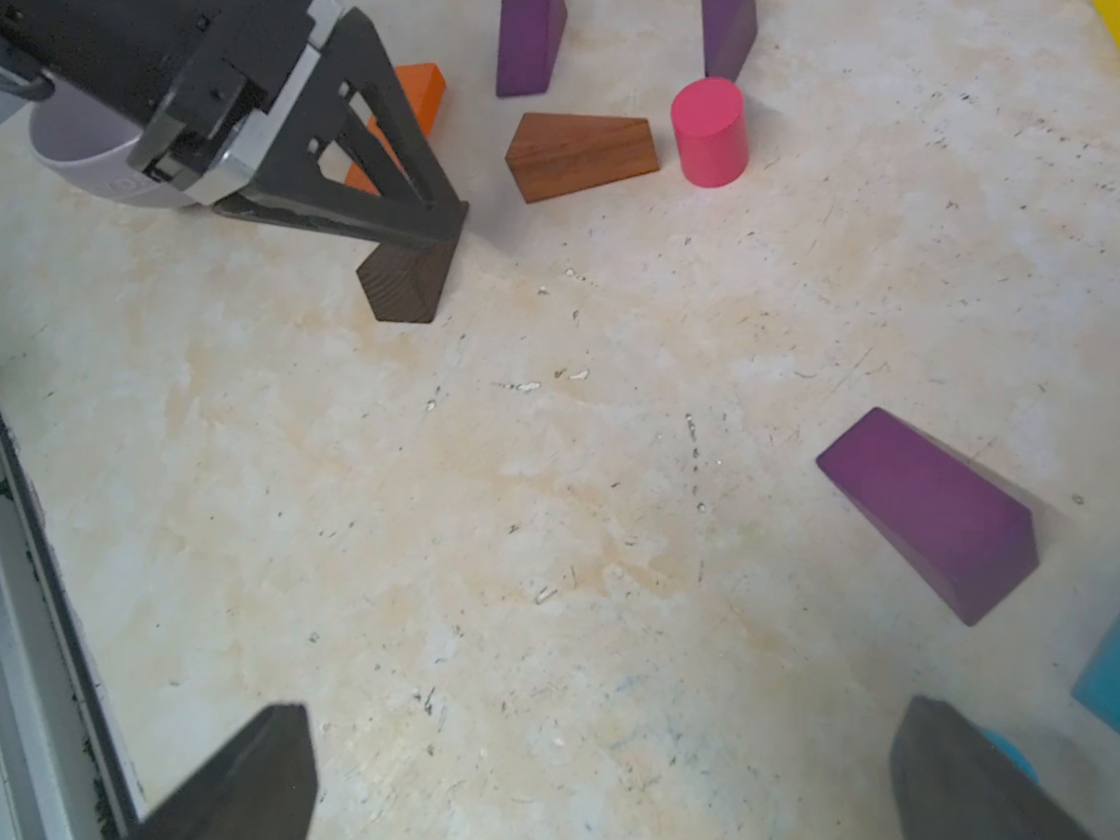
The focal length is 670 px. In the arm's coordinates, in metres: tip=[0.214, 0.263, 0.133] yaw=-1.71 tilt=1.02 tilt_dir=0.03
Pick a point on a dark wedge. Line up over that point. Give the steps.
Dark wedge: at (401, 286)
Spot straight below the gripper: (717, 742)
Gap right in the image ≈ -0.121 m
Gap up in the image ≈ 0.156 m
Image right, in the arm's axes = (cos(yaw), sin(yaw)) = (cos(-1.71), sin(-1.71)) = (-0.139, -0.990)
Image up, in the arm's axes = (-sin(yaw), cos(yaw)) = (0.990, -0.139)
Move = gap right × image right + gap up × image up = -0.121 × (-0.139, -0.990) + 0.156 × (0.990, -0.139) = (0.171, 0.098) m
Goal = tip + move = (0.214, 0.263) + (0.171, 0.098) = (0.385, 0.361) m
Length of the move = √(0.171² + 0.098²) = 0.197 m
Already lined up (within 0.02 m)? 0.197 ≥ 0.02, so no
